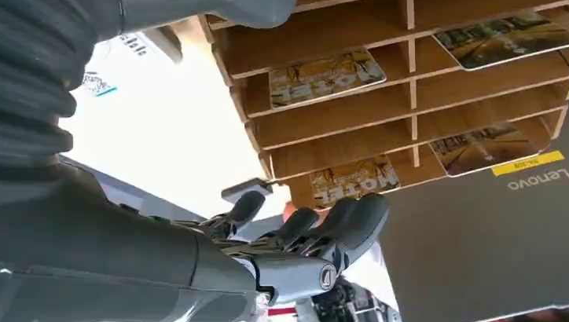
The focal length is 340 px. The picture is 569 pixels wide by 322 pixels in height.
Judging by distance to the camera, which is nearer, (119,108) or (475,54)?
(475,54)

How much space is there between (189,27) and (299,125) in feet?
0.376

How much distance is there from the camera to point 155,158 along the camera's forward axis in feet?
1.377

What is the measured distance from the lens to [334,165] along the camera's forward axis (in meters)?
0.231

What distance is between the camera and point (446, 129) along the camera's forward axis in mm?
222

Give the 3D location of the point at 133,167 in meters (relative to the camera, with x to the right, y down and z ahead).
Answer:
(-0.186, 0.008, 0.430)

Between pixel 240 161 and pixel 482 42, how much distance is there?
35.4 centimetres

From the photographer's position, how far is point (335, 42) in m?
0.180

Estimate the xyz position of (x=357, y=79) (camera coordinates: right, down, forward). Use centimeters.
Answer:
(3.4, -3.8, 15.6)

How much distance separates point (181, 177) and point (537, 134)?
41.3 centimetres

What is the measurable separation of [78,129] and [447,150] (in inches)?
12.61

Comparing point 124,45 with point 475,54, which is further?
point 124,45

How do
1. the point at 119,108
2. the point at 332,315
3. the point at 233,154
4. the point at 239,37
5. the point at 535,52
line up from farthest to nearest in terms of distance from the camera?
the point at 332,315 → the point at 233,154 → the point at 119,108 → the point at 239,37 → the point at 535,52

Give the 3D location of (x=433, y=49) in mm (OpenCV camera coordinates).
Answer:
(88, -66, 195)

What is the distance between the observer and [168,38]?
0.799 ft

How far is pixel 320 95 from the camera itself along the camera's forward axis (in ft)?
0.505

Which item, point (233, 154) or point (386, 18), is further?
point (233, 154)

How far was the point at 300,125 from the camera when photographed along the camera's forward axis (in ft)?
0.712

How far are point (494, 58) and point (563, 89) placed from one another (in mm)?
103

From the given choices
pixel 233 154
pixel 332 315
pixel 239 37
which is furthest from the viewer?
pixel 332 315

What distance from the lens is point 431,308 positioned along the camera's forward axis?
30.0cm

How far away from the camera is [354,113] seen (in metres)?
0.213

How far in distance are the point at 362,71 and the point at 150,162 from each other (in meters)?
0.335
